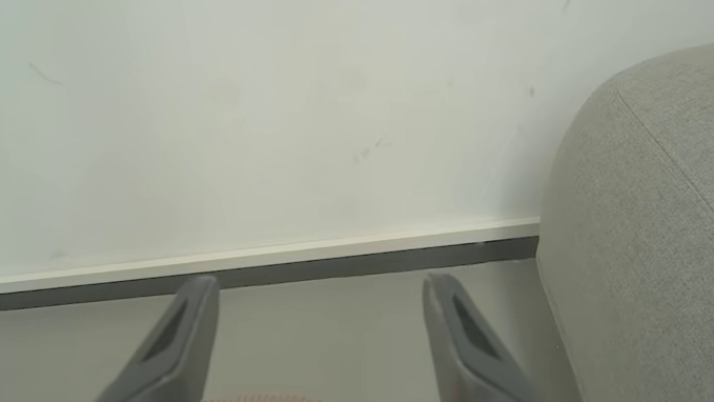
The real-world distance between pixel [650, 82] and pixel [211, 125] is approximately 0.453 m.
Pixel [446, 214] is at a depth of 0.699 m.
The depth of pixel [344, 98] is 0.601 m.
In this image, pixel [198, 239] is behind pixel [650, 82] by roughly 0.289 m.
Comparing pixel [490, 4] and pixel [502, 302], the more distant object is pixel [502, 302].
Measured from the camera, pixel [211, 125] is 0.618 m away.
